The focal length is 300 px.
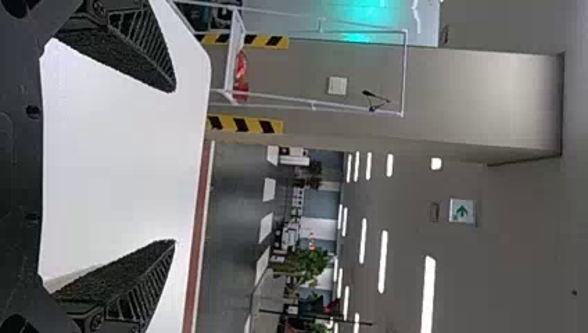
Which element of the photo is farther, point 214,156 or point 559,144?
point 214,156

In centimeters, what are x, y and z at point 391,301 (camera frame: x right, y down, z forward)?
(179.3, 250.8, 548.3)

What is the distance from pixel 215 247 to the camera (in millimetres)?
3472

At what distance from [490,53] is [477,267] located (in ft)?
6.456

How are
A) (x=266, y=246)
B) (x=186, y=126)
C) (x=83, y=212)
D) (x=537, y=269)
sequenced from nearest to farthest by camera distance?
(x=83, y=212) < (x=186, y=126) < (x=537, y=269) < (x=266, y=246)

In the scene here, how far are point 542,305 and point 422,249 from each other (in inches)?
87.77

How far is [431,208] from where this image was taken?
13.167 ft

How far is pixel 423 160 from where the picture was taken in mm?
4539

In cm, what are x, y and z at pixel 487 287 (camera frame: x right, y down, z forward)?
(175.3, 111.3, 269.5)

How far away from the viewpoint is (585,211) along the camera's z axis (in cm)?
179.9

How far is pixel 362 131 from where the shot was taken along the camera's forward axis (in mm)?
2101

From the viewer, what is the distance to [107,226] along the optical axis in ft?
1.173

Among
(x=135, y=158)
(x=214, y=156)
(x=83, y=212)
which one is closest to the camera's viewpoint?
(x=83, y=212)

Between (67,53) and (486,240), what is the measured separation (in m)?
3.291

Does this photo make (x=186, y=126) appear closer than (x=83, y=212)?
No

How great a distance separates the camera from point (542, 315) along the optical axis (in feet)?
6.766

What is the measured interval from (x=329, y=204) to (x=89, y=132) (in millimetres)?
13144

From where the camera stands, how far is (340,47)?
7.125ft

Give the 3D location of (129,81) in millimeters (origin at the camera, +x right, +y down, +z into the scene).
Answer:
(-207, -106, 375)

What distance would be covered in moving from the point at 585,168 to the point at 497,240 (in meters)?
1.023

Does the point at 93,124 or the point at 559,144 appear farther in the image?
the point at 559,144

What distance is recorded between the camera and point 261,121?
2151mm

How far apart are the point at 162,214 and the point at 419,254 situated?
4.528m
